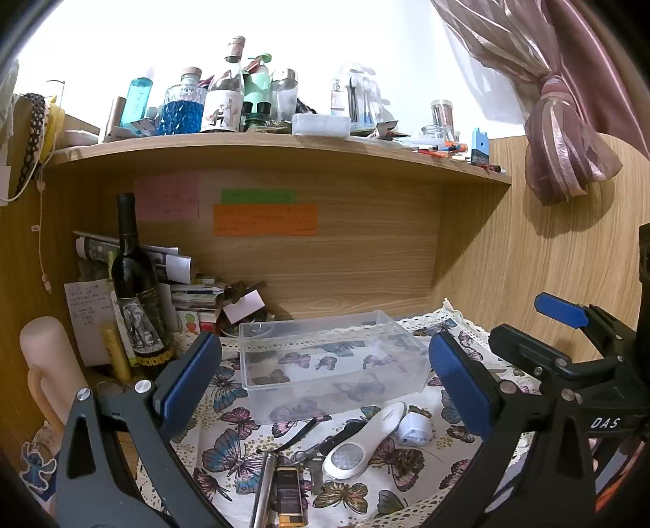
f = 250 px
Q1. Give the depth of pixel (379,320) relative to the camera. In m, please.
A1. Estimated at 0.454 metres.

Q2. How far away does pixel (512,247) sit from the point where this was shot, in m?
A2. Looks like 0.372 metres.

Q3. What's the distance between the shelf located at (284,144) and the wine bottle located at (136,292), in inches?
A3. Just about 10.3 inches.

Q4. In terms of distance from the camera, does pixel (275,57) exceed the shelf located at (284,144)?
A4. Yes

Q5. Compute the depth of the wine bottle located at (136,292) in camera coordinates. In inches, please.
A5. Around 10.0 inches.

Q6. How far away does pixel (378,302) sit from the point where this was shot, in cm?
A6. Depth: 58.9 centimetres.

